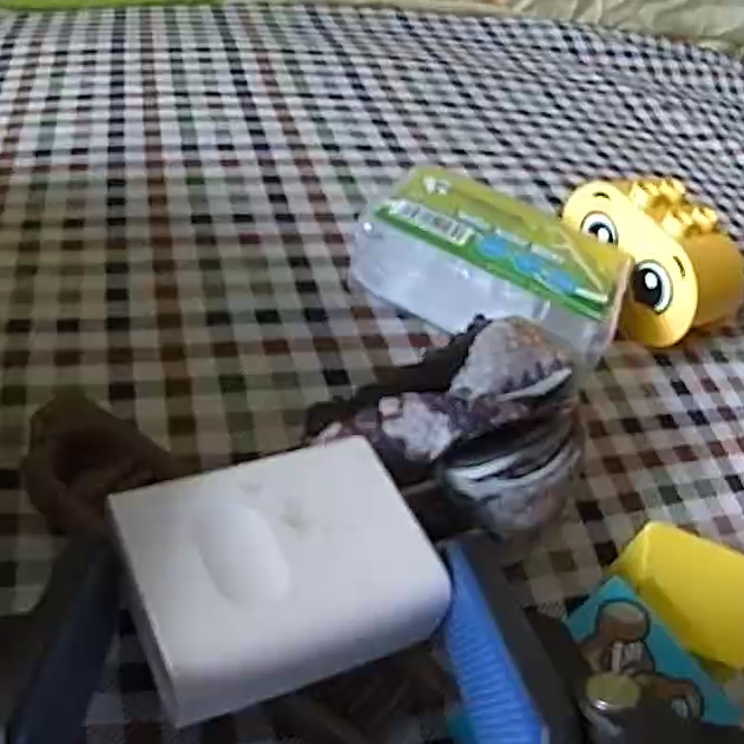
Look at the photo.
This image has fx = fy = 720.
Given the patterned cloth at pixel 122,205 and the white foam block at pixel 280,573, the farther one from the lens is the patterned cloth.
Side to side, the width of the white foam block at pixel 280,573 is about 2in.
